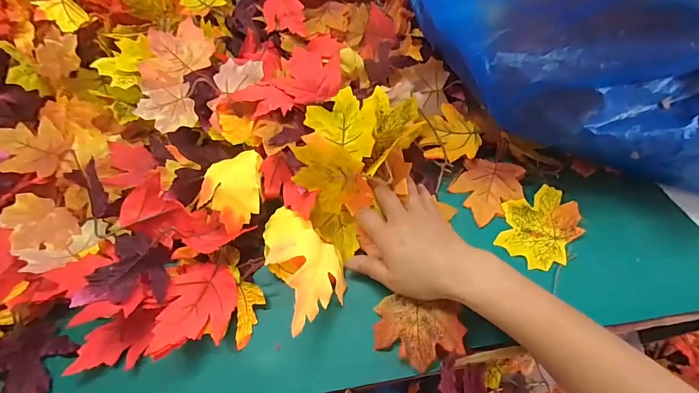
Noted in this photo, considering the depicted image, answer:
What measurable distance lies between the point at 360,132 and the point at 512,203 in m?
0.196

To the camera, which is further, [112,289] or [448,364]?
[112,289]

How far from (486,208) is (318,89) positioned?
0.830 feet

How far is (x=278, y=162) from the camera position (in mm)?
424

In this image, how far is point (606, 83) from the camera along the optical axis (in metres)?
0.331

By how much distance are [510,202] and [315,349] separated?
11.06 inches

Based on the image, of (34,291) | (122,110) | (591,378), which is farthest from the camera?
(122,110)

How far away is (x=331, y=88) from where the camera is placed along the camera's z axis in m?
0.471

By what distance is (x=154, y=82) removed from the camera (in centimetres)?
45.3

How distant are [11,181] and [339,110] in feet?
1.325

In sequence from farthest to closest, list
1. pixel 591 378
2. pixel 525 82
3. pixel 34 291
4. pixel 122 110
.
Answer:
pixel 122 110, pixel 34 291, pixel 525 82, pixel 591 378

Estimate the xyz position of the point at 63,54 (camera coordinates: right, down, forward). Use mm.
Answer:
(-364, -181, 476)

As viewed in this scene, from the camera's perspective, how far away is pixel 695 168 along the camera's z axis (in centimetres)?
38.6

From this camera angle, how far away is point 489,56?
1.144 feet

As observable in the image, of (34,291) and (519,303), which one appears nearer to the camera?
(519,303)

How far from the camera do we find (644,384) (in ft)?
0.926

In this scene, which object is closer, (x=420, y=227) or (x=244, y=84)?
(x=420, y=227)

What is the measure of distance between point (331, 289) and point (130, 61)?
0.398m

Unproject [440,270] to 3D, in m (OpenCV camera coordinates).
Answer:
(0.084, 0.069, 0.346)

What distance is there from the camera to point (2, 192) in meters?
0.441

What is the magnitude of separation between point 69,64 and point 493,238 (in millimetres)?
564

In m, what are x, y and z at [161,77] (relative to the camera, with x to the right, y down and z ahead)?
(-0.230, -0.145, 0.458)

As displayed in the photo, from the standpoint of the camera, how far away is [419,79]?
50.6cm
